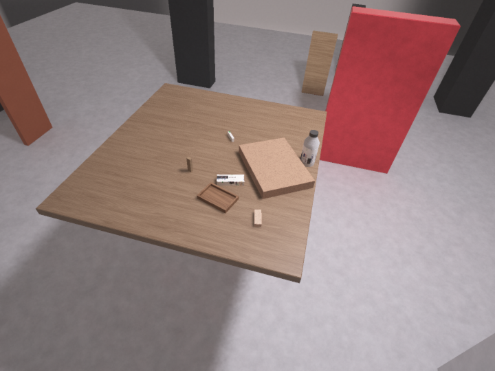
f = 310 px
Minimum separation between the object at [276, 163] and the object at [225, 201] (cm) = 7.5
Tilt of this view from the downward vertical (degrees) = 46
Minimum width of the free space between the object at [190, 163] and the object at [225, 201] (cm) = 9.6
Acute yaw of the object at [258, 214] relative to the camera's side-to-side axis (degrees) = 89
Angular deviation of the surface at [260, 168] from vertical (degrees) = 90
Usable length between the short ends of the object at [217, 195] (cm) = 10.2
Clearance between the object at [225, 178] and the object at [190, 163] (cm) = 9.4
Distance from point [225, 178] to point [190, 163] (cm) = 13.3
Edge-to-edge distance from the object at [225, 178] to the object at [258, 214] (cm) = 12.2
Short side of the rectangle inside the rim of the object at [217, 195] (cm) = 6.3
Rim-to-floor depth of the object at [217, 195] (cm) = 0.9
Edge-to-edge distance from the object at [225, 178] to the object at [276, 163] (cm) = 2.8
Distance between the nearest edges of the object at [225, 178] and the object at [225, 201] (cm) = 1.1
